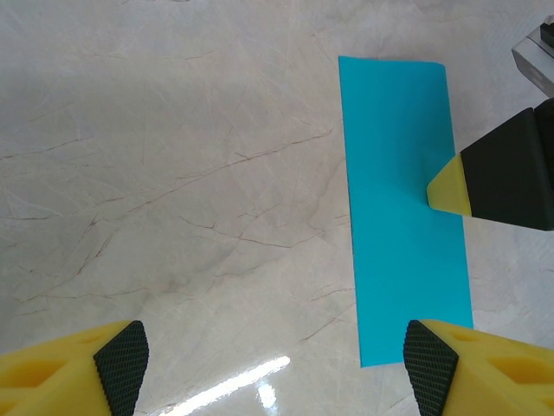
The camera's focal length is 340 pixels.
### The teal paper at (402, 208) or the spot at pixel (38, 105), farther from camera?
I think the teal paper at (402, 208).

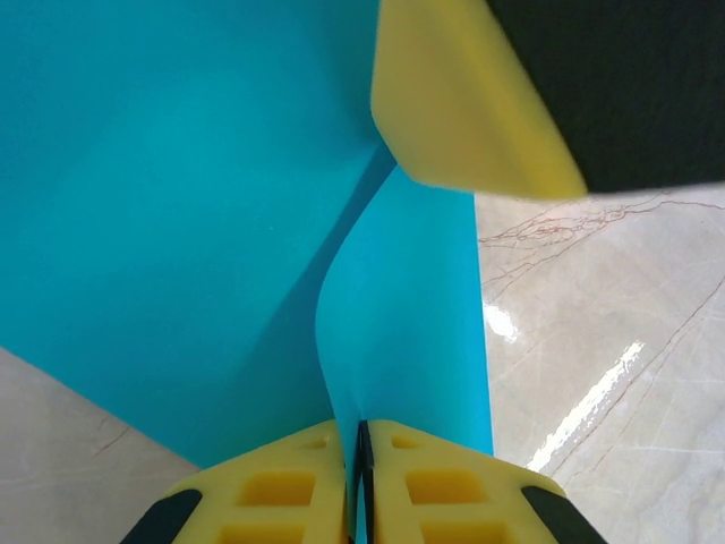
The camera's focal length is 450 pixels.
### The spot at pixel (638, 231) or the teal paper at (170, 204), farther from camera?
I think the spot at pixel (638, 231).

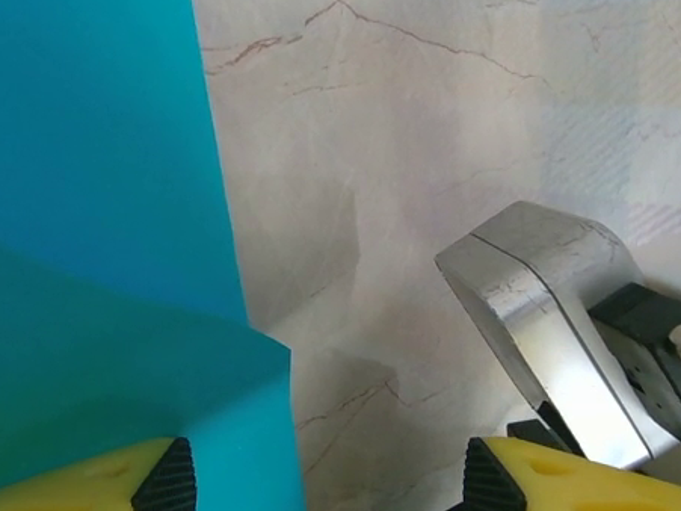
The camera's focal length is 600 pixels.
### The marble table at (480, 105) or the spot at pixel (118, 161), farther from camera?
I think the marble table at (480, 105).

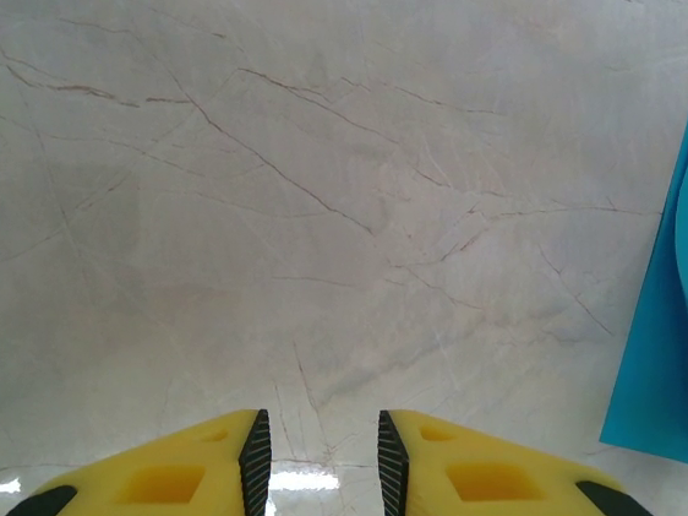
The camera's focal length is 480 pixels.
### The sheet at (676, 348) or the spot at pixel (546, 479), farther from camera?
I think the sheet at (676, 348).

